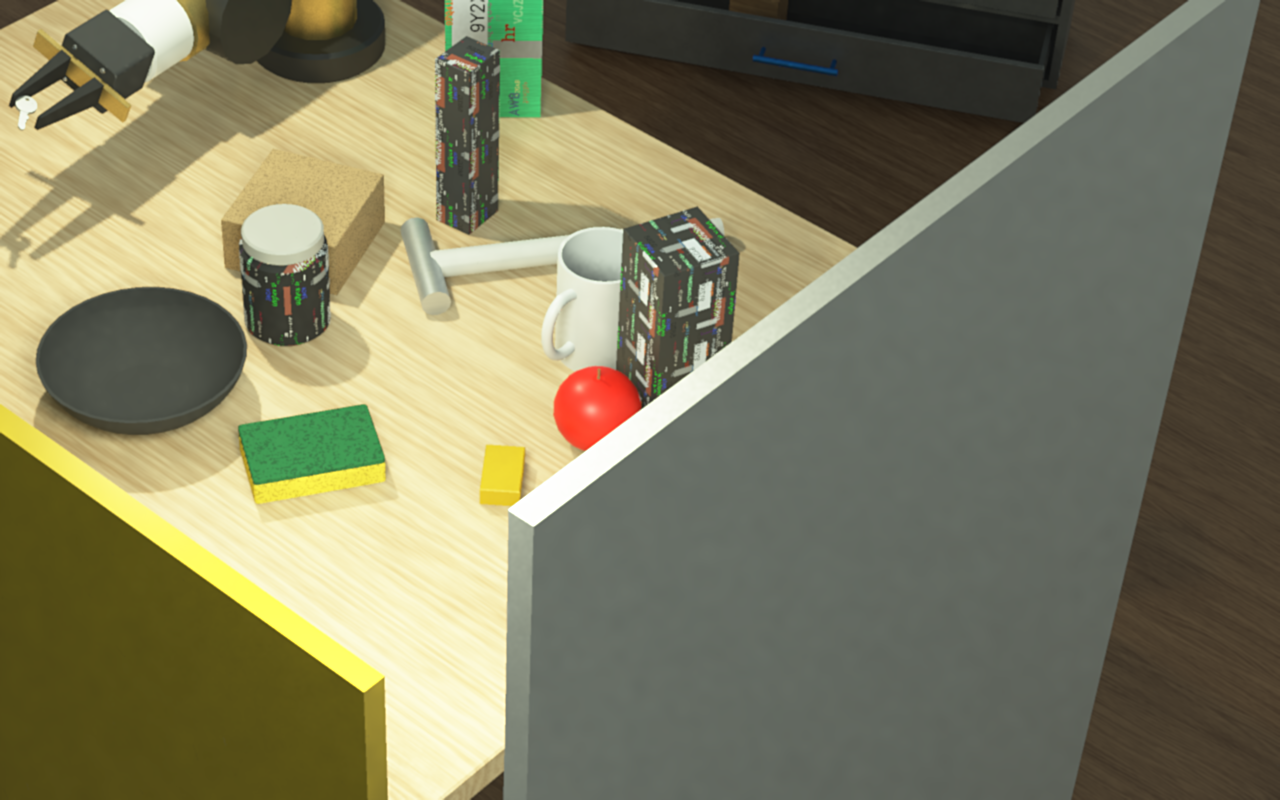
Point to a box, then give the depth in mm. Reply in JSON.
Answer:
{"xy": [674, 299], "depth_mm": 2173}

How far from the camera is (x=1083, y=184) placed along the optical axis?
6.415 ft

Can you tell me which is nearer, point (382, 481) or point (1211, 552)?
point (382, 481)

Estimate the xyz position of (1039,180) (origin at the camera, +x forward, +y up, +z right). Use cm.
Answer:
(188.8, 15.6, 28.4)

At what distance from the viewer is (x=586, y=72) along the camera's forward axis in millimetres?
4197

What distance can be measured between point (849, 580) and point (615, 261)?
0.488 m

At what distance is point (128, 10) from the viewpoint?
2.429 metres

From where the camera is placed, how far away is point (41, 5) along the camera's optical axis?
14.007ft

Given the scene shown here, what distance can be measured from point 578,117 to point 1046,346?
0.722 meters

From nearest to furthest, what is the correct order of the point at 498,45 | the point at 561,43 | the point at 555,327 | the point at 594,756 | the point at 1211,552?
the point at 594,756
the point at 555,327
the point at 498,45
the point at 1211,552
the point at 561,43

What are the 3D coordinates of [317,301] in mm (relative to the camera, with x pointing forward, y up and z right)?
(2319, 86, -282)

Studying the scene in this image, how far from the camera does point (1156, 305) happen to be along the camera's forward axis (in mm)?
2202

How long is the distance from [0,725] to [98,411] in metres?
0.278

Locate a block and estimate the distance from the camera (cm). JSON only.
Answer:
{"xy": [502, 475], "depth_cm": 220.6}

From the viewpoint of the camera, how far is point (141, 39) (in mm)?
2422

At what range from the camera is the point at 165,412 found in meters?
2.265

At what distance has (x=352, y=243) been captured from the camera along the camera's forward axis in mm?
2404

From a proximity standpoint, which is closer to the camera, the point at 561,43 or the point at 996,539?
the point at 996,539

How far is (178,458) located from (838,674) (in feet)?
1.958
